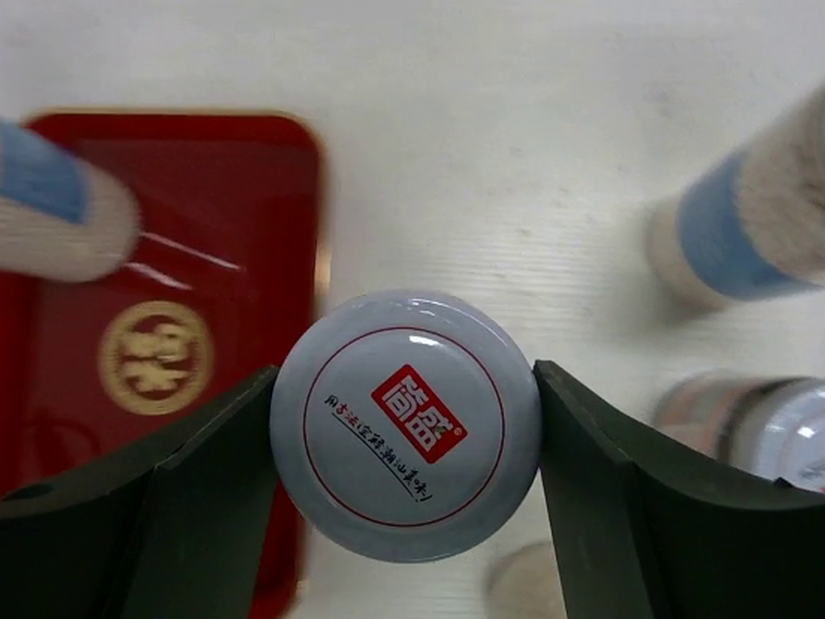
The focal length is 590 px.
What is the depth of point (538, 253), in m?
0.285
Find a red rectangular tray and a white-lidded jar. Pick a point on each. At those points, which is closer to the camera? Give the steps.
Red rectangular tray: pixel (88, 367), depth ≈ 29.1 cm
White-lidded jar: pixel (407, 419), depth ≈ 12.6 cm
Depths: 12.6 < 29.1
Closer to the camera: white-lidded jar
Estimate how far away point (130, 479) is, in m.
0.078
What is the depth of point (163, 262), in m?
0.295
